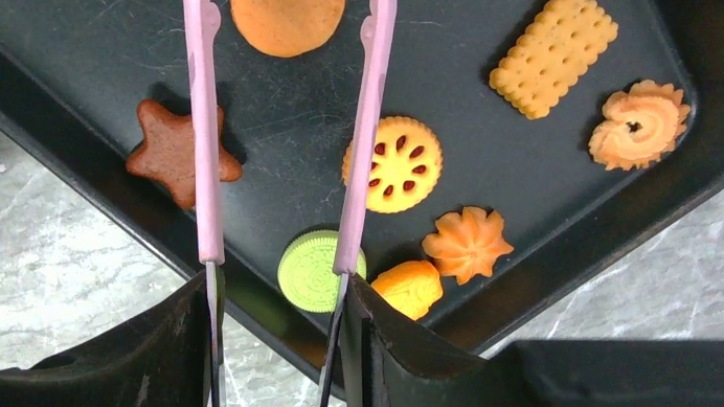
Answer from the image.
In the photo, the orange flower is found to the right of the gripper.
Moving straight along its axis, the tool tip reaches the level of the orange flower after 52 millimeters.
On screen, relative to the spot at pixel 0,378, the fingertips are higher.
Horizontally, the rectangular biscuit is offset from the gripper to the right.
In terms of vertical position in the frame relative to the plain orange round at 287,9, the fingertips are further down.
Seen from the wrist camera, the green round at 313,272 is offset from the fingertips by 13 millimeters right.
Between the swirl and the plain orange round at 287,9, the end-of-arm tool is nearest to the plain orange round.
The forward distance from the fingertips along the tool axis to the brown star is 62 millimeters.
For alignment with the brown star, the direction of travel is left.
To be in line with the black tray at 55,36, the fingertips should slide 91 millimeters left.
